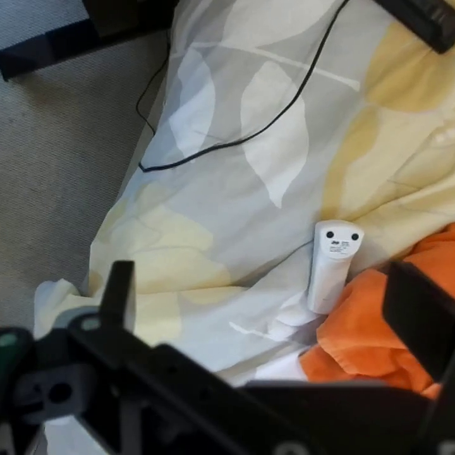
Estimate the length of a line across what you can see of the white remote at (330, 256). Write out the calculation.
Physical span ≈ 13.6 cm
Edges: (312, 311), (343, 220)
Span in the image = √((343 - 312)² + (311 - 220)²) = 96 px
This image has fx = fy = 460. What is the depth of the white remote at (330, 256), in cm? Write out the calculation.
Depth = focal length × physical span / span in the image = 460 × 13.6 / 96 = 65.2 cm
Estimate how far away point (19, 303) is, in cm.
138.7
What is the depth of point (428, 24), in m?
0.593
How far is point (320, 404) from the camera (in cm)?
9.0
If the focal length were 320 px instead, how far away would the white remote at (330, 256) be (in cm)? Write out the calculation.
Depth = focal length × physical span / span in the image = 320 × 13.6 / 96 = 45.3 cm
